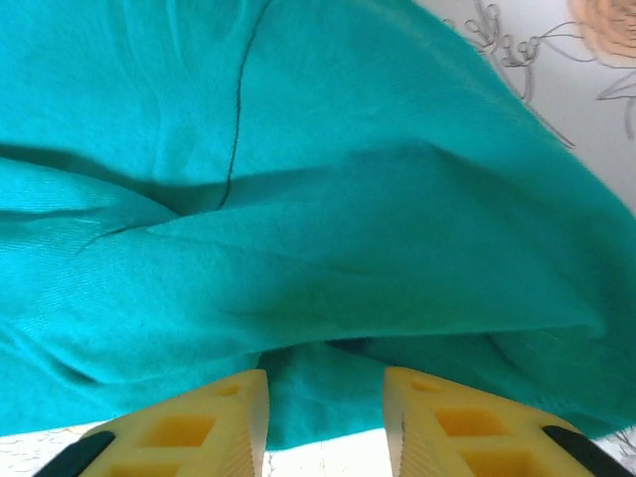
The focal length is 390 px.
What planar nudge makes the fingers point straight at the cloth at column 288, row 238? Left: 0.9 centimetres, up: 2.9 centimetres
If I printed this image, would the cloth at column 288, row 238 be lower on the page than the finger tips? No
